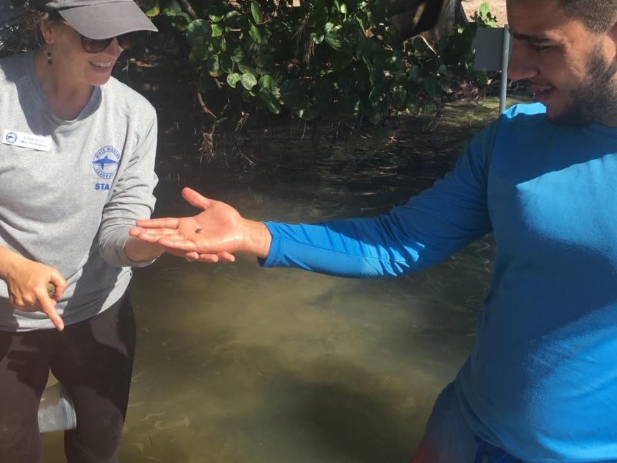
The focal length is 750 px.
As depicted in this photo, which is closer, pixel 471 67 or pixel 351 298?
pixel 351 298

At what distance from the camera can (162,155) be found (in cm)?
810

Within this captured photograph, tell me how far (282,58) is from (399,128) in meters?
4.19

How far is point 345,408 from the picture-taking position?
13.7 feet

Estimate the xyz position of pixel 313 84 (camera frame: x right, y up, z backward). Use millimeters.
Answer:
(42, 1253, -6329)

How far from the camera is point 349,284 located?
5579mm

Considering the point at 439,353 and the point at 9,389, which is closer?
the point at 9,389

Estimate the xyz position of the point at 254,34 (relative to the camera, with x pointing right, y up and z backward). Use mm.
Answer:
(-407, 1498, -5612)

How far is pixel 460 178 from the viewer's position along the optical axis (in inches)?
78.0

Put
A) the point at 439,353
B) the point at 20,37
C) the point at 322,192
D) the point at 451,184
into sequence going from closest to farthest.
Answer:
the point at 451,184, the point at 439,353, the point at 20,37, the point at 322,192

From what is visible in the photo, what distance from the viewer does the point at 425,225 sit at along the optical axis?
203 cm

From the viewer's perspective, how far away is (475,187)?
1960 millimetres

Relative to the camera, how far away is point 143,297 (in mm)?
5250

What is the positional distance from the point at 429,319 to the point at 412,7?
5.92m

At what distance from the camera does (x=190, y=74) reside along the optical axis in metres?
7.25

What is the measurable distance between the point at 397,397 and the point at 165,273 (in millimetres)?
2155

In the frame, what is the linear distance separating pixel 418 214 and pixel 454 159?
696cm

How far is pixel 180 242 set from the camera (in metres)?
2.06

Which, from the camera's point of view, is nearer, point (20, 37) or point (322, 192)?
point (20, 37)

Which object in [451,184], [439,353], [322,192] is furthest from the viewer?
[322,192]

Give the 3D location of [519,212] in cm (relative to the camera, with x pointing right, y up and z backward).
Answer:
(48, 4, -172)

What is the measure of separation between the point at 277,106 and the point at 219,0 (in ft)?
3.18

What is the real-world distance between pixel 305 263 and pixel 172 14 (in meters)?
3.99
